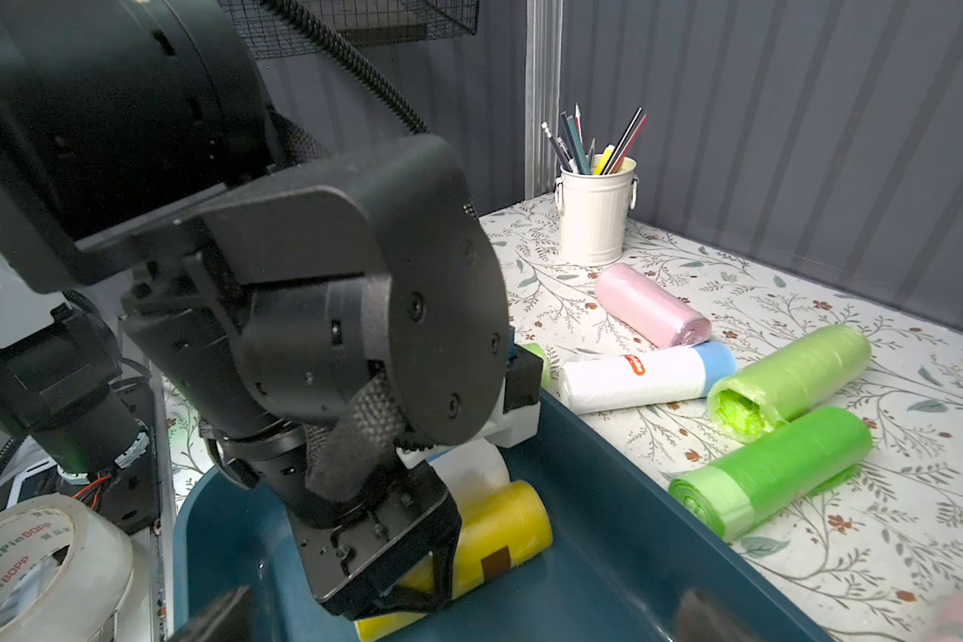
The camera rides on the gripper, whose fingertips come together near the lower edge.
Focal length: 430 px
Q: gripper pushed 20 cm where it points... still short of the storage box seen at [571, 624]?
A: no
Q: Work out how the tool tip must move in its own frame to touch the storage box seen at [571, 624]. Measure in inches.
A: right by 2.4 in, down by 6.1 in and forward by 4.1 in
